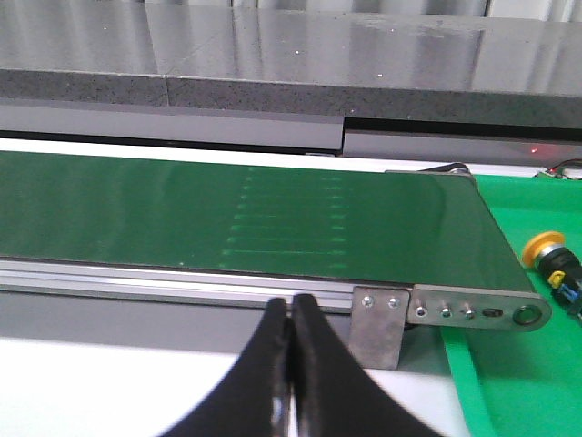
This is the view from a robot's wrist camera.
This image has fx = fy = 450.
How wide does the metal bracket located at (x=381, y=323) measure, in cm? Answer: About 3.4 centimetres across.
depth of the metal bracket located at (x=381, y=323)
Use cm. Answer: Roughly 28.0 centimetres.
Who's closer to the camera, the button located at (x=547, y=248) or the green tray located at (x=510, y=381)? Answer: That would be the green tray.
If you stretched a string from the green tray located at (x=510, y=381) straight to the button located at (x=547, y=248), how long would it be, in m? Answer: approx 0.131 metres
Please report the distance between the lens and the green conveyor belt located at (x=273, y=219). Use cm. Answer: The depth is 32.6 centimetres.
